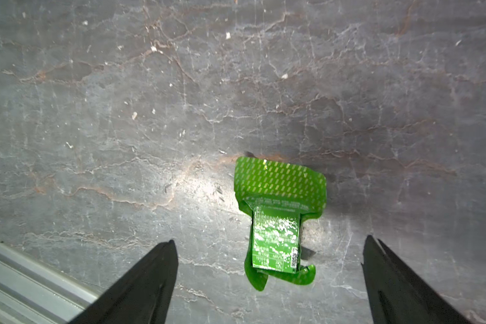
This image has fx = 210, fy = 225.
the loose cookie seen at (276, 218) left-right offset from the jaws: 6 mm right
the loose cookie seen at (276, 218) depth value: 141 mm
